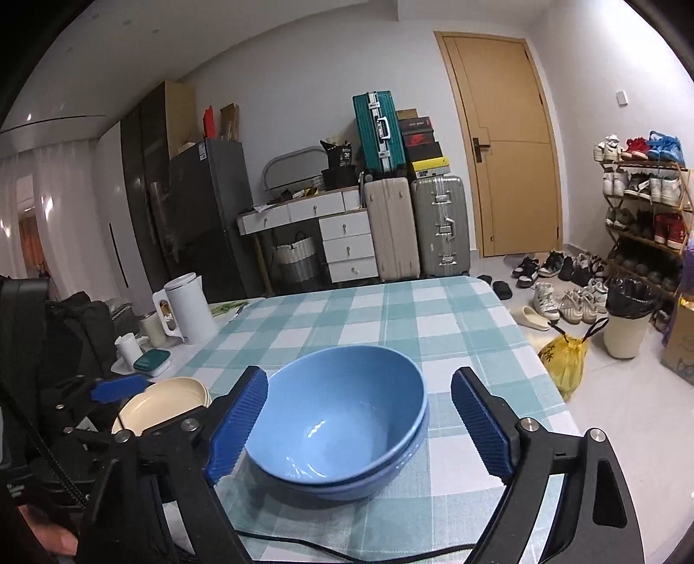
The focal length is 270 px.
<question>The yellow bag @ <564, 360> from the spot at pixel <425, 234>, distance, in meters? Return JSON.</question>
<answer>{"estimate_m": 1.25}</answer>
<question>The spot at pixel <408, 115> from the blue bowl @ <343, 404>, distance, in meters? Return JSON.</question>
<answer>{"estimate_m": 2.00}</answer>
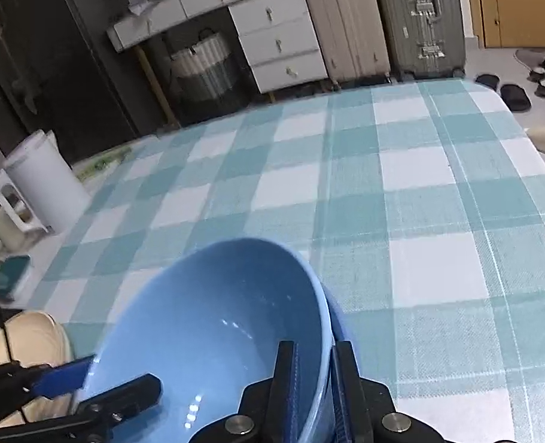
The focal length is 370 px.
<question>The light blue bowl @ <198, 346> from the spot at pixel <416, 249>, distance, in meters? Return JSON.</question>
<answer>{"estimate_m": 0.21}</answer>
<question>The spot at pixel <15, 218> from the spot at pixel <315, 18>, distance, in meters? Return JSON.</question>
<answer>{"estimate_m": 1.39}</answer>
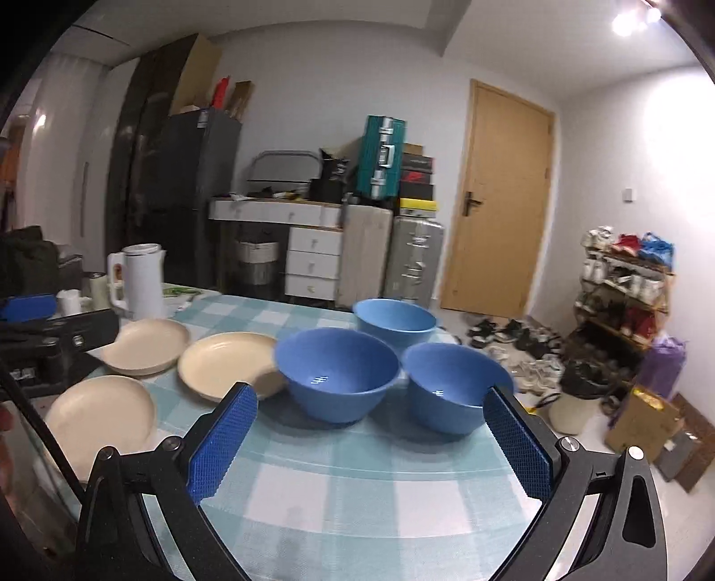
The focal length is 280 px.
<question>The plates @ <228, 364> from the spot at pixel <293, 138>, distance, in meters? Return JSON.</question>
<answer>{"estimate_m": 2.16}</answer>
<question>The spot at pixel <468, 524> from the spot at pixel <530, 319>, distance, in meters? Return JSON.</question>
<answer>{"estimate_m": 2.59}</answer>
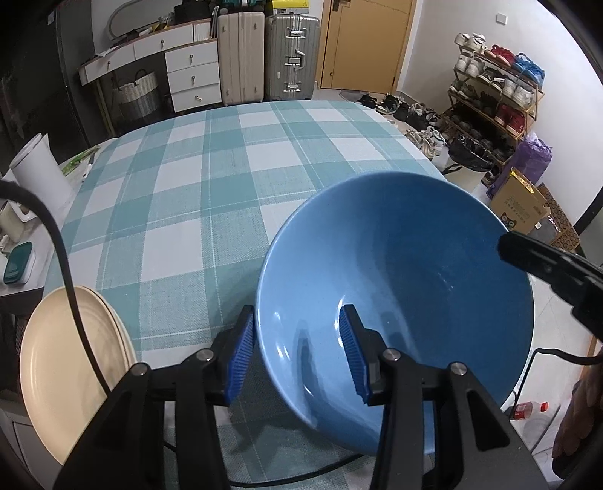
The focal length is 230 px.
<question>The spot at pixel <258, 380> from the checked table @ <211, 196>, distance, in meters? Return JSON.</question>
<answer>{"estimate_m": 0.23}</answer>
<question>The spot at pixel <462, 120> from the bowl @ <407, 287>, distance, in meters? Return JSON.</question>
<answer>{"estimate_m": 1.81}</answer>
